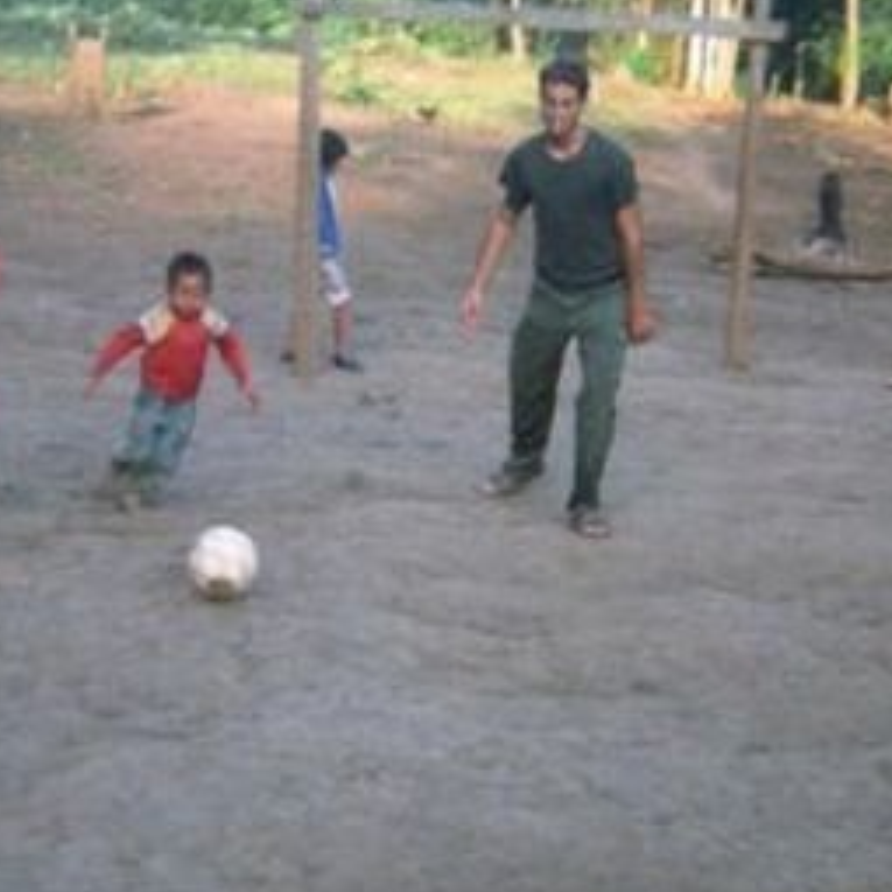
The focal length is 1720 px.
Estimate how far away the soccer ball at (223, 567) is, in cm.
589.8
